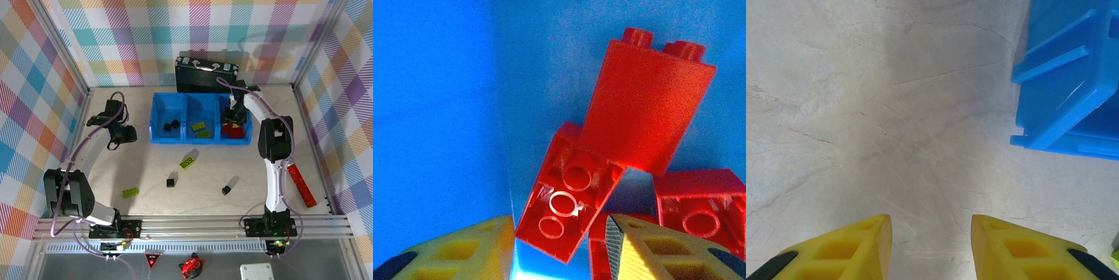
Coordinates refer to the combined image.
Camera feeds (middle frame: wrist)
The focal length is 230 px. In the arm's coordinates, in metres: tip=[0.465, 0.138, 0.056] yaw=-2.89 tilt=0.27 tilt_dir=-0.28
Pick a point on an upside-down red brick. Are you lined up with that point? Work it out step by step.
Upside-down red brick: at (568, 201)
Where the gripper would land: (567, 207)
Offset right in the picture ≈ 0.000 m
Offset up in the picture ≈ 0.002 m
Picture right, in the arm's axes = (cos(yaw), sin(yaw)) = (cos(-2.89), sin(-2.89)) = (-0.969, -0.249)
Picture up, in the arm's axes = (-sin(yaw), cos(yaw)) = (0.249, -0.969)
Move = offset right · picture right + offset up · picture up = 0.000 · (-0.969, -0.249) + 0.002 · (0.249, -0.969) = (0.000, -0.002) m
New position = tip + move = (0.465, 0.138) + (0.000, -0.002) = (0.465, 0.136) m
Distance to move = √(0.000² + (-0.002)²) = 0.002 m
Lined up (within 0.02 m)? 0.002 < 0.02, so yes
